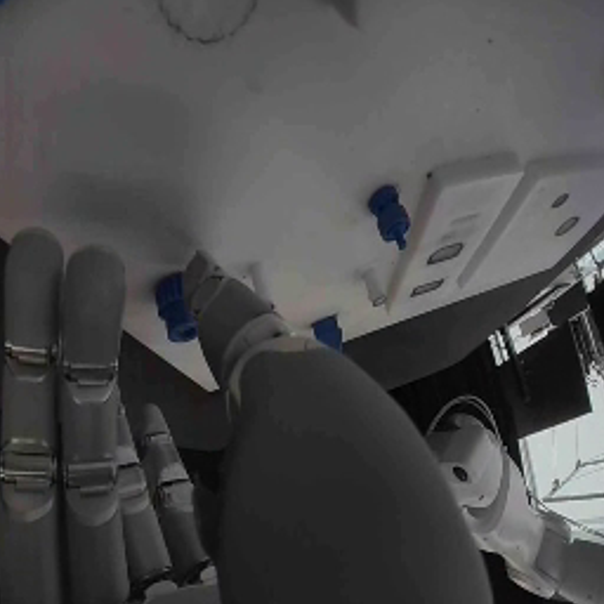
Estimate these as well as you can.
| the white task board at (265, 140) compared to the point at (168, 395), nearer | the white task board at (265, 140) |
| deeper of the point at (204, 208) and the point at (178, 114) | the point at (204, 208) |
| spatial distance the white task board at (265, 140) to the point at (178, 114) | 29mm |
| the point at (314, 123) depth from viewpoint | 102mm |
